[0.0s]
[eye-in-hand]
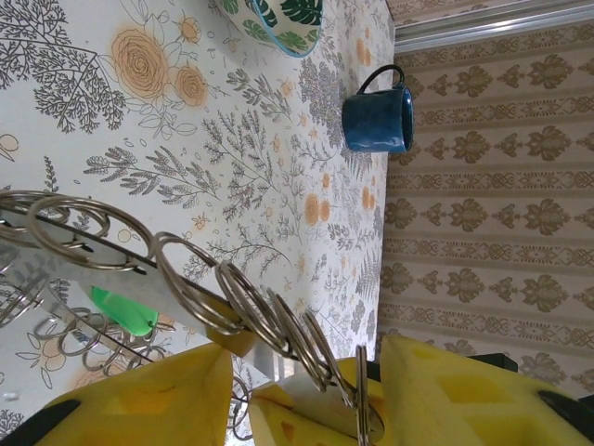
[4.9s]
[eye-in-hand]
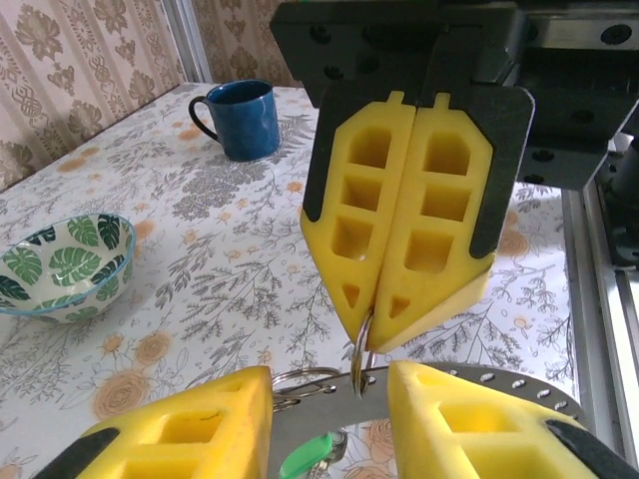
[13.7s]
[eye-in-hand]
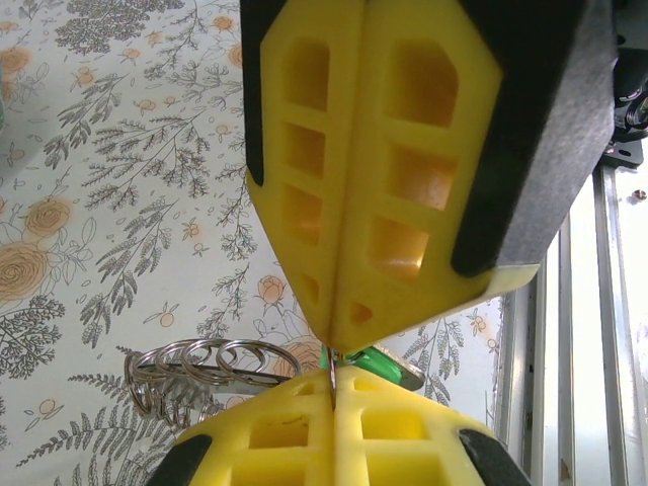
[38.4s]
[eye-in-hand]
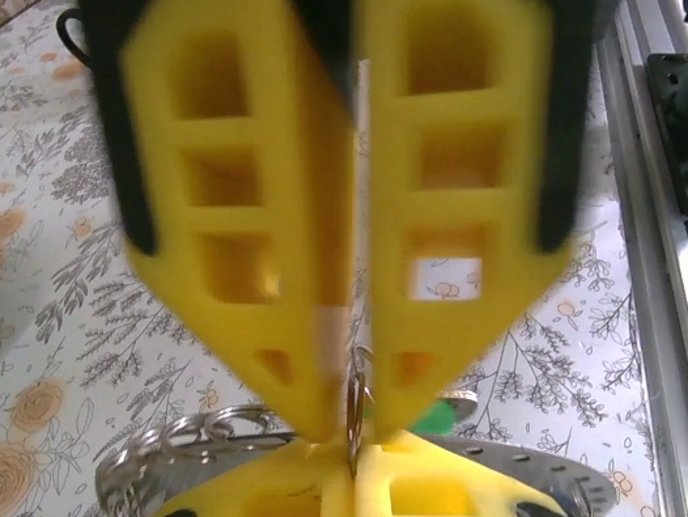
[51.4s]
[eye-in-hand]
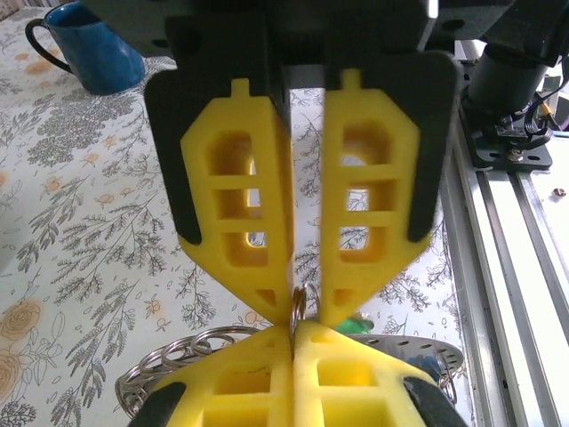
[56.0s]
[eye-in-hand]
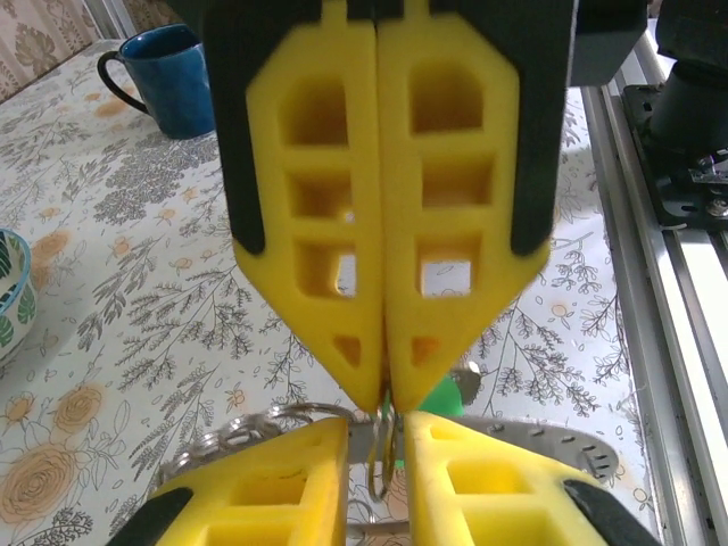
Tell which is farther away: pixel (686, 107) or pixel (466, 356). Pixel (686, 107)
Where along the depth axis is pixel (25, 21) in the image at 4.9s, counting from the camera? Approx. 0.547 m
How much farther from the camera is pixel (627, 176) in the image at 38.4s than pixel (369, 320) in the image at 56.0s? 0.284 m
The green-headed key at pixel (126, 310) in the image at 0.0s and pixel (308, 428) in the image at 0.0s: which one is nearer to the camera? Pixel (308, 428) in the image at 0.0s
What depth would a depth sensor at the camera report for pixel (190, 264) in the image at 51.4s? Approx. 0.276 m
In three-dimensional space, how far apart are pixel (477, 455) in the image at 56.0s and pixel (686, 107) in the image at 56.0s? Approx. 0.370 m
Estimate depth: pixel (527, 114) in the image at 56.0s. Approx. 0.061 m
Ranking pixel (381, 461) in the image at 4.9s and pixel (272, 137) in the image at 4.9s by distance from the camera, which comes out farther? Pixel (272, 137) in the image at 4.9s
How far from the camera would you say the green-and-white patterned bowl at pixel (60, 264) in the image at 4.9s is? Approx. 0.376 m
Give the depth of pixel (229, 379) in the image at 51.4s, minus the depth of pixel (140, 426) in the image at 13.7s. -0.137 m
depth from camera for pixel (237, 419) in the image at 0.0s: Approx. 0.318 m
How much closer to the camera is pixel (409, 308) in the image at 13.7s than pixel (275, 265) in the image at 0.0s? 0.307 m
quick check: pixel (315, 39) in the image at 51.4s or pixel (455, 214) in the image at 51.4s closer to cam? Pixel (315, 39) in the image at 51.4s
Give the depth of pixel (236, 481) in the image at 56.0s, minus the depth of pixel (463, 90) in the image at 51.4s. -0.325 m
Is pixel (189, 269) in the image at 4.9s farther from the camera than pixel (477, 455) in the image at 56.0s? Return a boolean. True
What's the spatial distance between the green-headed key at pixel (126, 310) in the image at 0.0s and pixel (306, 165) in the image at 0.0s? Approx. 0.268 m
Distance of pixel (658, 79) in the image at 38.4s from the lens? Approx. 0.416 m
